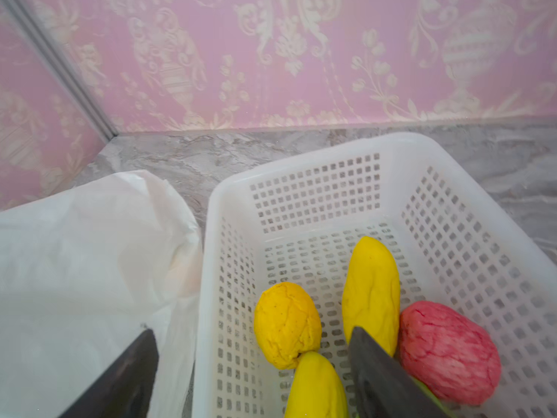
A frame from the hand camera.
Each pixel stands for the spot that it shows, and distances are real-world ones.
| distance the spot at (x=53, y=132) to the spot at (x=290, y=41) | 0.639 m |
| depth at the spot at (x=290, y=41) | 0.446 m |
| farther object (the spot at (x=336, y=167) | the spot at (x=307, y=147)) | the spot at (x=307, y=147) |
| range to the spot at (x=431, y=290) | 0.300 m |
| 3D dist the spot at (x=336, y=167) to the spot at (x=431, y=290) | 0.163 m |
| more distant of the spot at (x=53, y=132) / the spot at (x=546, y=387) | the spot at (x=53, y=132) |
| the spot at (x=185, y=27) depth (from camera) | 0.464 m |
